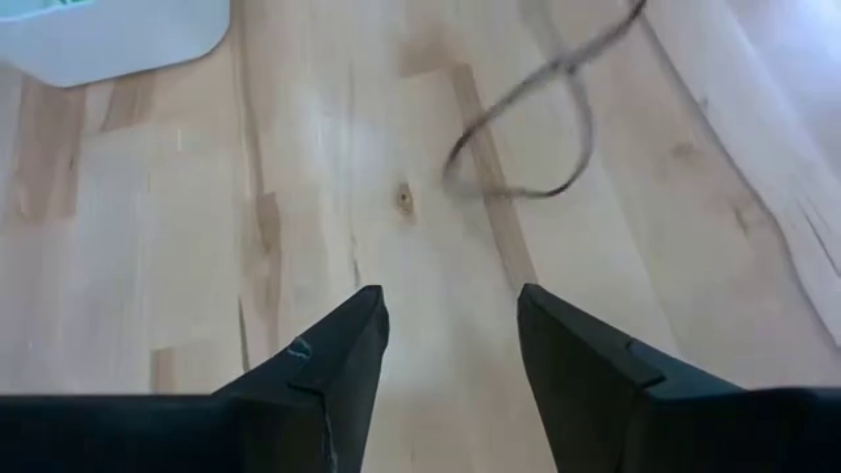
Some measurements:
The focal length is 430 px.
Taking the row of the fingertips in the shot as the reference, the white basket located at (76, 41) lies above it.
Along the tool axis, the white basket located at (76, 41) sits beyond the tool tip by 148 millimetres.
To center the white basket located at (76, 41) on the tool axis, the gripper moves 190 millimetres left and 72 millimetres up.
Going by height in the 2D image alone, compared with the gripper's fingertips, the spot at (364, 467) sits lower.
